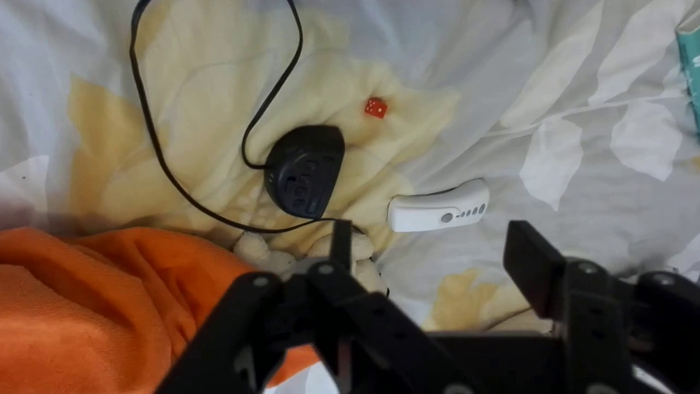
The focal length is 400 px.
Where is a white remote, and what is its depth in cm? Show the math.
Position in the image: (437, 210)
Endpoints: (387, 220), (489, 198)
Size in the image = √((489 - 387)² + (220 - 198)²) = 104 px
Physical size ≈ 13.2 cm
Depth = focal length × physical size / size in the image = 400 × 13.2 / 104 = 50.8 cm
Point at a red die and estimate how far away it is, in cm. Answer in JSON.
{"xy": [377, 107], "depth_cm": 40.0}
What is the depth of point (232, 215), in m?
0.41
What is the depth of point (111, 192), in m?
0.37
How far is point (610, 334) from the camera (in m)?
0.09
